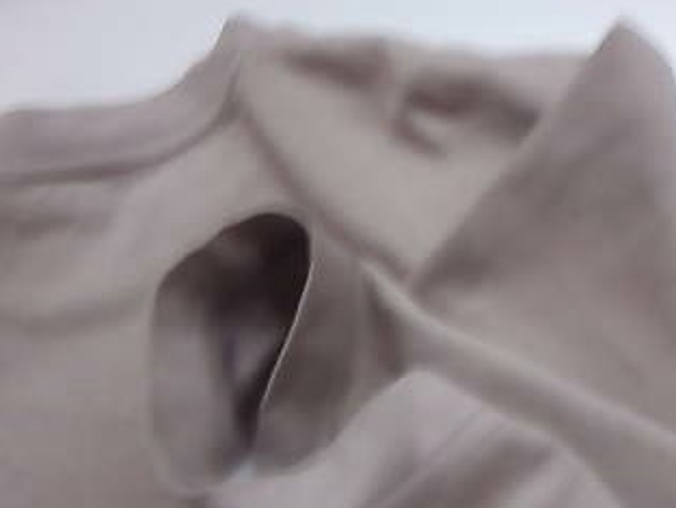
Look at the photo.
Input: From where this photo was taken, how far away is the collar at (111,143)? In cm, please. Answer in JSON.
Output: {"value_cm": 39.0}
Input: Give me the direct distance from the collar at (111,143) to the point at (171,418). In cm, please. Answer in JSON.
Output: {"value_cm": 16.9}
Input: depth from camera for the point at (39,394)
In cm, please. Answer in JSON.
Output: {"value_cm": 36.5}
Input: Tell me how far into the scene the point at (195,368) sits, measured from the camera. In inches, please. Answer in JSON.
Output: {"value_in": 10.1}
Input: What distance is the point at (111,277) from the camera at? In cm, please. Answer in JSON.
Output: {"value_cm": 36.8}
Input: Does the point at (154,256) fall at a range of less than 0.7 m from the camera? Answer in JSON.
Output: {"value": true}
